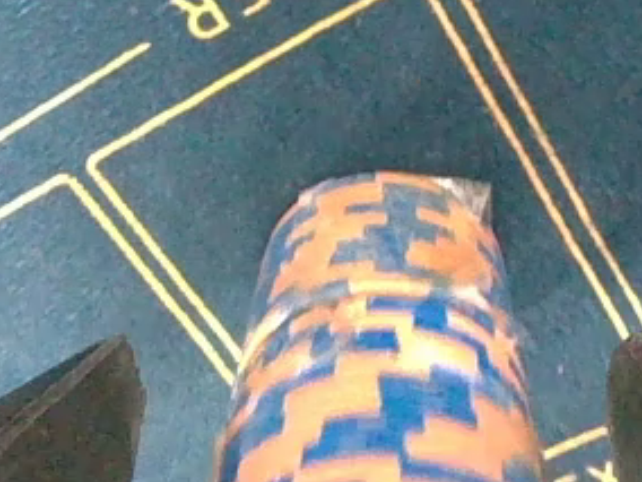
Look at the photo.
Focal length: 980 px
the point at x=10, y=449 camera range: 10.0 cm
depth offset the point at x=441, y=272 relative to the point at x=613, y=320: -3.2 cm
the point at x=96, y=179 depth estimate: 15.6 cm
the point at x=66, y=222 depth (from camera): 16.0 cm
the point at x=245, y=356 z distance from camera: 13.2 cm
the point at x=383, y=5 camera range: 13.9 cm
